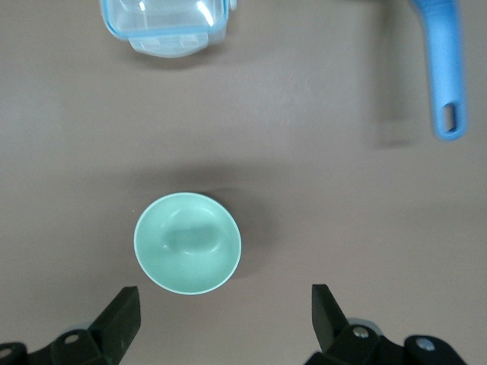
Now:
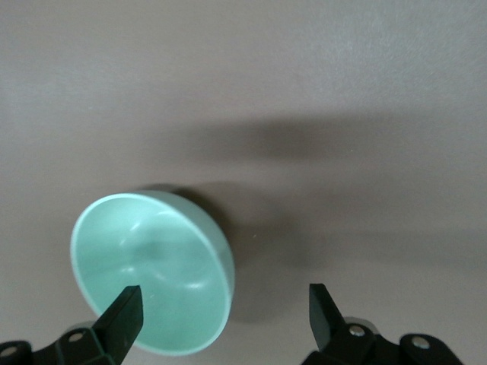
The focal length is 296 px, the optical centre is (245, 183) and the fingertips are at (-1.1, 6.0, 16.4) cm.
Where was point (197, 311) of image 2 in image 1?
[214, 264]
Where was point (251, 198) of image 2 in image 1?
[244, 196]
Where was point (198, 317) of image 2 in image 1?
[216, 267]
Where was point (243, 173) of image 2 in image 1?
[240, 182]
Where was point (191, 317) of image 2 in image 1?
[210, 269]
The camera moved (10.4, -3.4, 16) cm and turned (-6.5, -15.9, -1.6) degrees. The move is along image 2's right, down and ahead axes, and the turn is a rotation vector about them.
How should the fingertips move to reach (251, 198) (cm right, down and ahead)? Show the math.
Same point in image 1: (244, 196)
Lens distortion: small
With the camera's turn undone = (244, 196) rotated by (6.5, 15.9, 1.6) degrees = (328, 163)
Disparity in x = 328 − 251 = 77 px
Pixels from centre = 328 − 245 = 83 px
Depth = (focal length × move right − pixels from centre × move ahead) ÷ disparity = (296 × 10.4 − 83 × 16) ÷ 77 = (3078.4 − 1328) ÷ 77 = 1750.4 ÷ 77 = 22.7 cm
Right of the camera = (x − centre x) × depth ÷ focal length = (251 − 245) × 22.7 ÷ 296 = 0.5 cm
Down from the camera = (y − centre y) × depth ÷ focal length = (198 − 183) × 22.7 ÷ 296 = 1.2 cm
Offset = (right, down, depth) − fingertips = (0.5, 1.2, 22.7) − (-1.1, 6.0, 16.4) = (1.6, -4.8, 6.3) cm
Would closing now pinch that exact spot? no
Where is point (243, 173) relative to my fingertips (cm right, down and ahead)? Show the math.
Same point in image 1: (240, 182)
Lens distortion: small
With the camera's turn undone = (240, 182) rotated by (6.5, 15.9, 1.6) degrees = (325, 148)
Disparity in x = 325 − 243 = 82 px
Pixels from centre = 325 − 245 = 80 px
Depth = (focal length × move right − pixels from centre × move ahead) ÷ disparity = (296 × 10.4 − 80 × 16) ÷ 82 = (3078.4 − 1280) ÷ 82 = 1798.4 ÷ 82 = 21.9 cm
Right of the camera = (x − centre x) × depth ÷ focal length = (243 − 245) × 21.9 ÷ 296 = -0.1 cm
Down from the camera = (y − centre y) × depth ÷ focal length = (173 − 183) × 21.9 ÷ 296 = -0.7 cm
Offset = (right, down, depth) − fingertips = (-0.1, -0.7, 21.9) − (-1.1, 6.0, 16.4) = (1.0, -6.7, 5.5) cm
Would closing now pinch that exact spot? no
